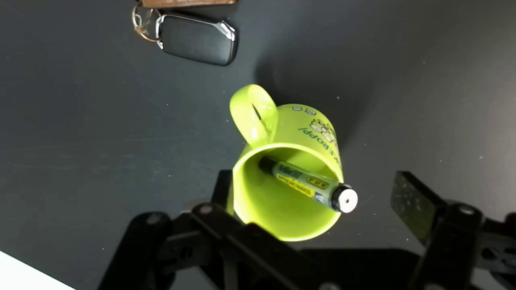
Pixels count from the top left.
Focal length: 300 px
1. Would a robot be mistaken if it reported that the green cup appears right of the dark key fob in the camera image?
no
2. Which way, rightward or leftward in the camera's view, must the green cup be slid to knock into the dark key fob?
leftward
